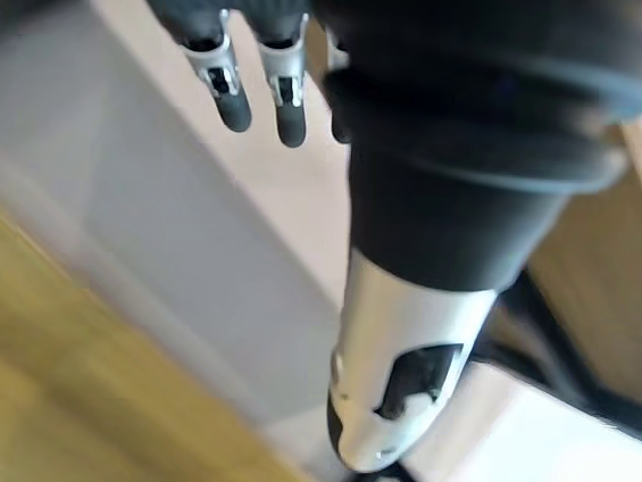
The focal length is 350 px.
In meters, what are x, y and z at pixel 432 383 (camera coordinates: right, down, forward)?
(0.028, 0.036, 0.089)

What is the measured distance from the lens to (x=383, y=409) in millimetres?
97

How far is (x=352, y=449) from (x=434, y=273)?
7.7 centimetres

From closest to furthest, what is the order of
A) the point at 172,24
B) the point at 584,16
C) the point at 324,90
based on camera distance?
the point at 584,16
the point at 324,90
the point at 172,24

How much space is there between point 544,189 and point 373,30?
0.122 feet

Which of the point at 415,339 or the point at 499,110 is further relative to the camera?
the point at 415,339

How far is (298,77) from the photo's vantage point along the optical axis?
6.38 inches

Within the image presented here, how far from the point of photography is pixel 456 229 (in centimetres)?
6.4

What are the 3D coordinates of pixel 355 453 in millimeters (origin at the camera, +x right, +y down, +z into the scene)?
(11, 70, 116)

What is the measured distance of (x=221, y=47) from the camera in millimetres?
135

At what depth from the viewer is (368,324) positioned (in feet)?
0.278

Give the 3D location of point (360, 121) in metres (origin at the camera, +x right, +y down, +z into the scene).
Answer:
(0.007, -0.021, 0.063)

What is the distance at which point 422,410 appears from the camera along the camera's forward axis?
9.5 cm

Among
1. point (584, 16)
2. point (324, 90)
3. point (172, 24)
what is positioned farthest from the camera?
point (172, 24)

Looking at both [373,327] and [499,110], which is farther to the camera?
[373,327]

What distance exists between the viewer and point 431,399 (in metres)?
0.093

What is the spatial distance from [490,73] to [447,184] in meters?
0.017

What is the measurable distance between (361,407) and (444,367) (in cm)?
2.8

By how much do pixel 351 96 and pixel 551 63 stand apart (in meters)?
0.029

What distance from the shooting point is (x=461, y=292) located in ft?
0.238

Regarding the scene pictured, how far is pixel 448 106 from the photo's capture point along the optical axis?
2.22 inches

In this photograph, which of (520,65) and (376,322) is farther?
(376,322)

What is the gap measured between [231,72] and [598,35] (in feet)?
0.443
